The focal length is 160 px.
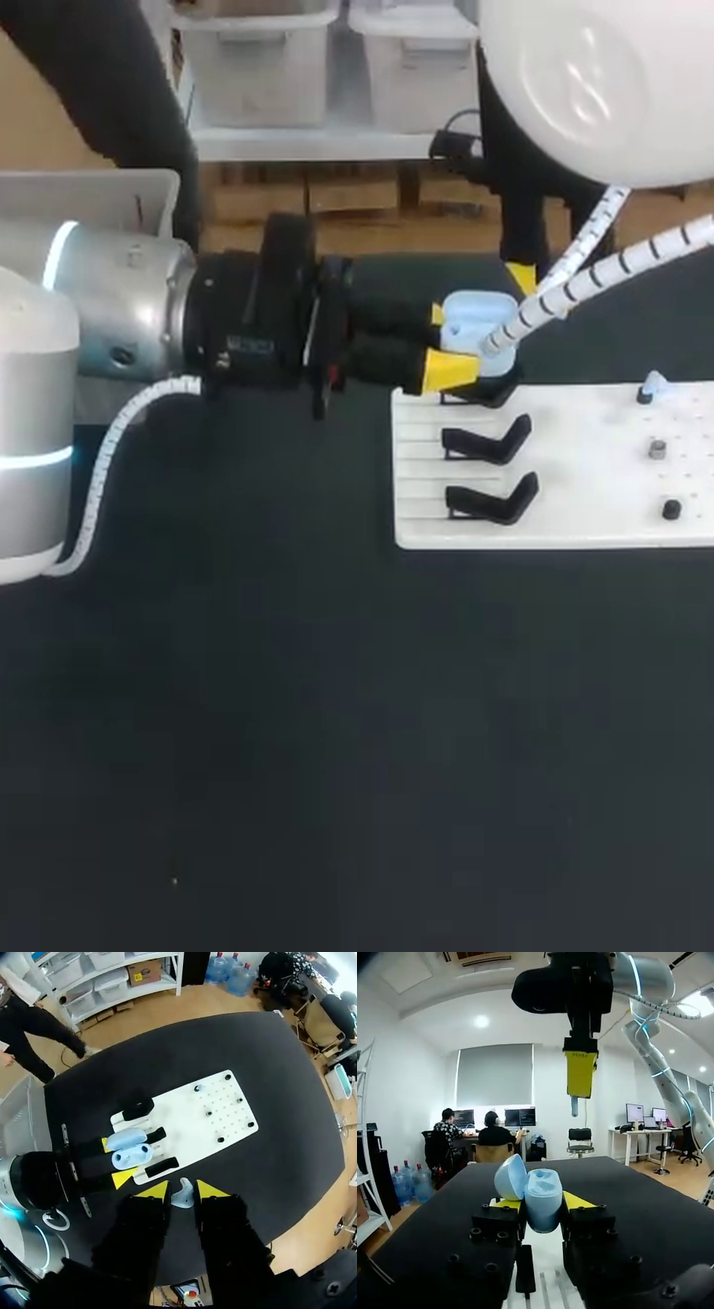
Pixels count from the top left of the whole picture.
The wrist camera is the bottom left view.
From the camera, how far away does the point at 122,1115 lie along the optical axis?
32.2 cm

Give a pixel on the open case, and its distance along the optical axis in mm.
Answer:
[133,1155], 171 mm

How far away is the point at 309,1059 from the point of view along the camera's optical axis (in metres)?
0.369

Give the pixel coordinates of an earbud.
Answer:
(182, 1197)

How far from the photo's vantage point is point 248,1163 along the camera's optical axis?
1.070ft

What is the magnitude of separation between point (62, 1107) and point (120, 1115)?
0.184 meters

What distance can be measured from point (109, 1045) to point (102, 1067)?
1088 mm

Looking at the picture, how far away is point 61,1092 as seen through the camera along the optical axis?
1.084 feet

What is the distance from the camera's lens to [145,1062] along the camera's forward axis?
0.345 meters

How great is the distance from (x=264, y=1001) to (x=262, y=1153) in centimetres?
211.5

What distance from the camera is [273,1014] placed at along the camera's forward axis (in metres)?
0.382

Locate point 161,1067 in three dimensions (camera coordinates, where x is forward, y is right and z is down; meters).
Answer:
(0.345, -0.042, -0.148)

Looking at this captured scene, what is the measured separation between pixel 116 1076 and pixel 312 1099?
56.2 cm

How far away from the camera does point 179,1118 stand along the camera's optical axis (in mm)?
325

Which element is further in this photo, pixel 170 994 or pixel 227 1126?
pixel 170 994

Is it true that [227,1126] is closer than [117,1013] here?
Yes

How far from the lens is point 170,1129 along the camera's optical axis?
32.2cm

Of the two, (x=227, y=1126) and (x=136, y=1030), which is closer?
(x=227, y=1126)

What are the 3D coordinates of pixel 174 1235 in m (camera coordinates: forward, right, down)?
(0.305, -0.013, 0.241)
